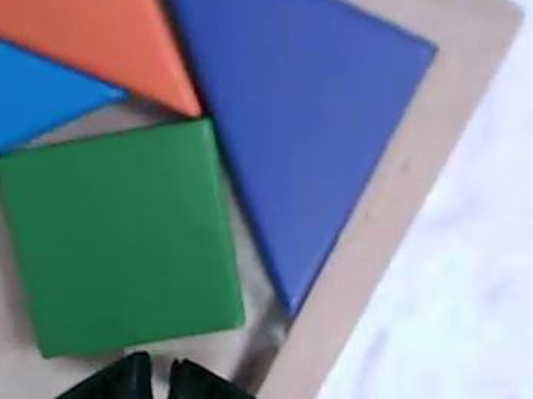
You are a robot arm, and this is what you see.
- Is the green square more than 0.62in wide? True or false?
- true
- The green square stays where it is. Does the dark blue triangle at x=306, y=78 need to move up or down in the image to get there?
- down
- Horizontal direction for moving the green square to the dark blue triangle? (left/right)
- right
